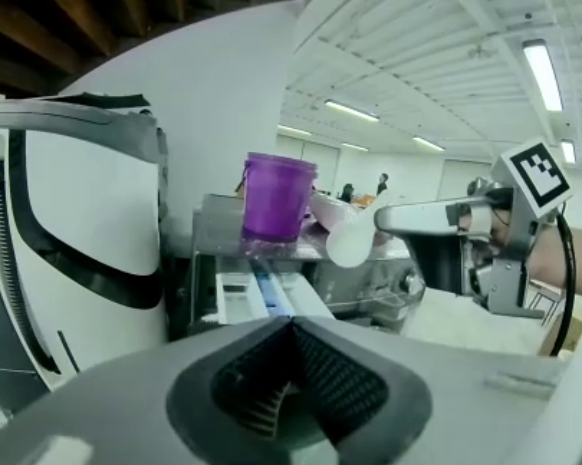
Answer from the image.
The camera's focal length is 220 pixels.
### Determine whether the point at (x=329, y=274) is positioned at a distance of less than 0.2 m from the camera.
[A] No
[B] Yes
A

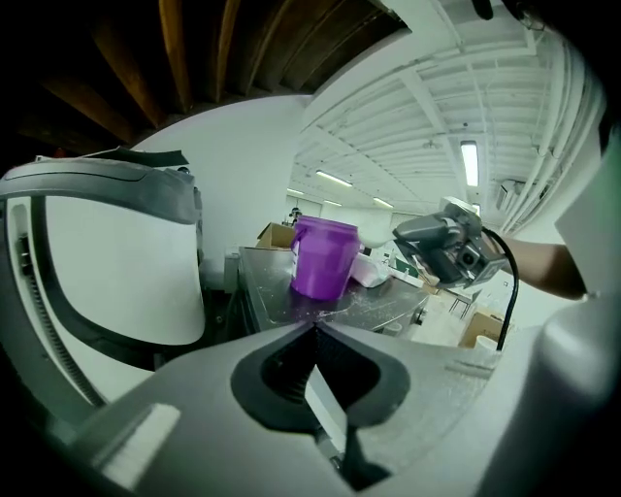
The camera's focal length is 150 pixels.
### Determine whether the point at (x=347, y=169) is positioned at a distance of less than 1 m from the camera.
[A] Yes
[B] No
B

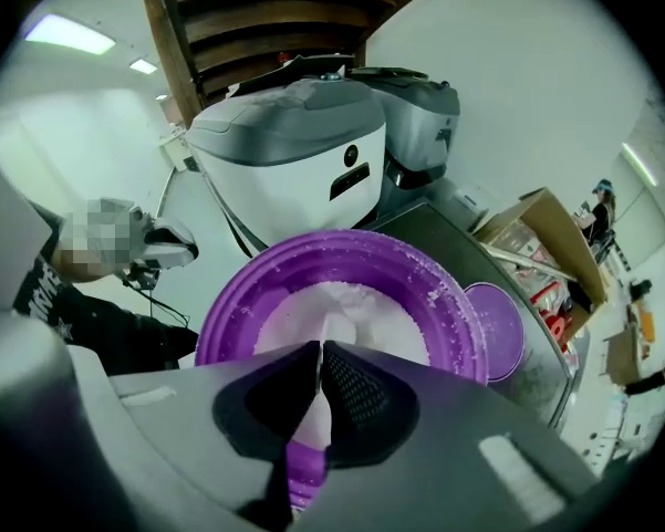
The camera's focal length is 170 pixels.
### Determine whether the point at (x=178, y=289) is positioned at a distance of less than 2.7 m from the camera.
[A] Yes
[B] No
A

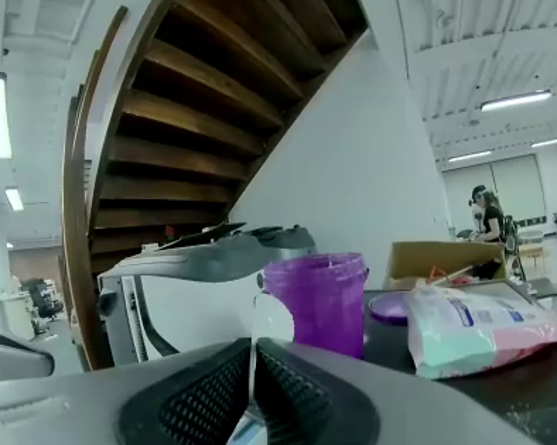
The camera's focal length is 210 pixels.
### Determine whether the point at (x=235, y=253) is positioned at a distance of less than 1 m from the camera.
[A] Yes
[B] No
A

